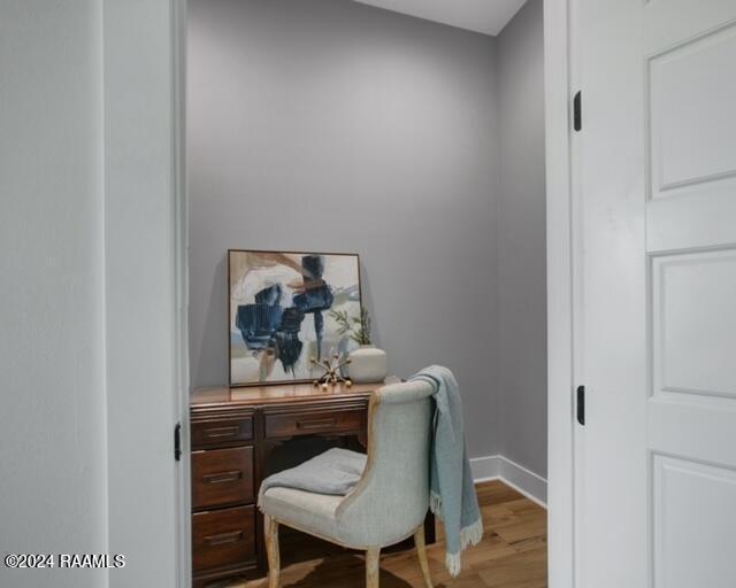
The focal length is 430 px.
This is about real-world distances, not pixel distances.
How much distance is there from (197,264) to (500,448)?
91.9 inches

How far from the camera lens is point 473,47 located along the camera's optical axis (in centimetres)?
301

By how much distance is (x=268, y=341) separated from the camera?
242 cm

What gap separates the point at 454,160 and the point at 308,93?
1073 mm

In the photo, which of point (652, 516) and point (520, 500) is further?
point (520, 500)

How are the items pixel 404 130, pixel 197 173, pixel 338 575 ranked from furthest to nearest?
pixel 404 130 > pixel 197 173 > pixel 338 575

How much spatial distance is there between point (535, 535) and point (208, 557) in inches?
64.0

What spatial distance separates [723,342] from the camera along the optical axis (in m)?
0.79

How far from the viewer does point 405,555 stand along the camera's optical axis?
211 centimetres

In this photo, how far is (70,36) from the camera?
0.74 m

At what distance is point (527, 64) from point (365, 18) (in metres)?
1.08

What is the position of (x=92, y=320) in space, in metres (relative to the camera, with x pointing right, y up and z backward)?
(-0.48, -0.05, -0.74)

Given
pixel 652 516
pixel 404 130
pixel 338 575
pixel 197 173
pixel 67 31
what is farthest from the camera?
pixel 404 130

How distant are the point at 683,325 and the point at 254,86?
8.13ft

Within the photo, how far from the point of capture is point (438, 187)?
293 cm

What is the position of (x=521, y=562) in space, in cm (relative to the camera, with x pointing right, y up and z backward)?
(73, -127, -202)

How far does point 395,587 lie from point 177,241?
179 cm

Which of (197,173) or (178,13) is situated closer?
(178,13)

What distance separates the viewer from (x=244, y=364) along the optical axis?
2.36m

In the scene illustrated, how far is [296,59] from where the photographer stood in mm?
2598

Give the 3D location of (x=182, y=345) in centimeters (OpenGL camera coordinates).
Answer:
(-35, -10, -81)

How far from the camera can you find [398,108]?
2.83 metres
